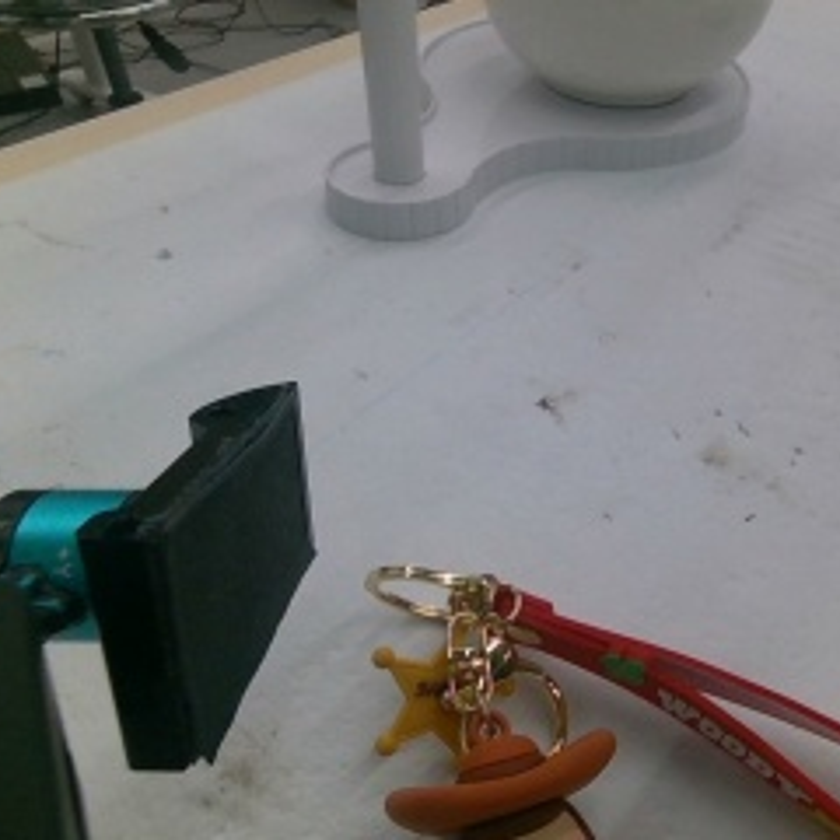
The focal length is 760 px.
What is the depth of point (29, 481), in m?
0.20
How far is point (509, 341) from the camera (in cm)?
24.9
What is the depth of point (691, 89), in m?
0.37
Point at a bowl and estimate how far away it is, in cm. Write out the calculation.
Position in the image: (617, 50)
Endpoints: (512, 52), (740, 52)
Span in the image = 740 - 512 = 228 px
Real span ≈ 10.0 cm
Depth = focal length · real span / span in the image = 760 · 10.0 / 228 = 33.3 cm
